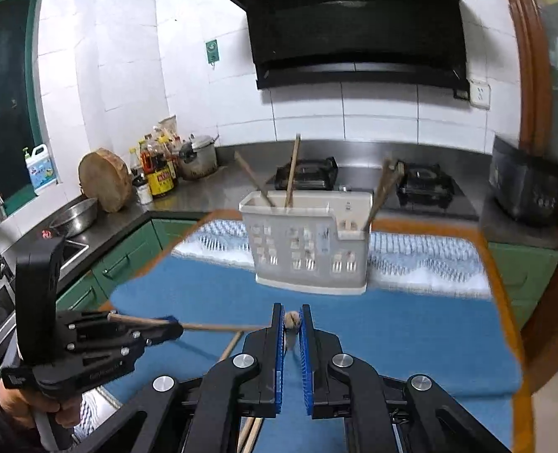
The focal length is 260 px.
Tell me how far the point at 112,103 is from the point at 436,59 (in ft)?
4.68

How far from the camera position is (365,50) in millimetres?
780

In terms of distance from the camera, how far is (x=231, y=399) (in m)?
0.06

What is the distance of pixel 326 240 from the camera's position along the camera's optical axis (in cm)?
35.5

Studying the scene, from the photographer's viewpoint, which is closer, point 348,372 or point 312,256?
point 348,372

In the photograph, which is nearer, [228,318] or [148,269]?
[228,318]

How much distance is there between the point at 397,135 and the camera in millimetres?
978

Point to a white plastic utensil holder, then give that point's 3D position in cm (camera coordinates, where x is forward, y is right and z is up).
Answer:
(309, 247), at (37.2, 4.4, -3.1)

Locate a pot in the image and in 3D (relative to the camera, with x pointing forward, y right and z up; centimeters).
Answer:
(197, 156), at (114.7, -38.4, 33.7)

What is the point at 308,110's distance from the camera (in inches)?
42.26

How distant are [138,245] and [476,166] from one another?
147.5 cm

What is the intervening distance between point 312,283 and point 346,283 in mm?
55

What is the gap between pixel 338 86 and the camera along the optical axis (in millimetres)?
969

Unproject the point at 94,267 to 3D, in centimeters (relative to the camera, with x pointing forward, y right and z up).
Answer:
(72.7, -65.4, -12.9)

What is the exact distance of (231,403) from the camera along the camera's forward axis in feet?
0.19

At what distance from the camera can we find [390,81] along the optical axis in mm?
828

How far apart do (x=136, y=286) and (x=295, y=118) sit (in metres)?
0.97

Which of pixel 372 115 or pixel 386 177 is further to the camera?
pixel 372 115

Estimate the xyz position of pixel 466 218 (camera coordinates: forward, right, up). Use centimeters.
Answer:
(59.4, 53.7, 3.5)

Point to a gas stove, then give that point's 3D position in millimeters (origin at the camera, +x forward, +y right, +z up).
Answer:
(309,175), at (910, 108, 186)

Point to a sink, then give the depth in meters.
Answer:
[72,247], 0.770 meters
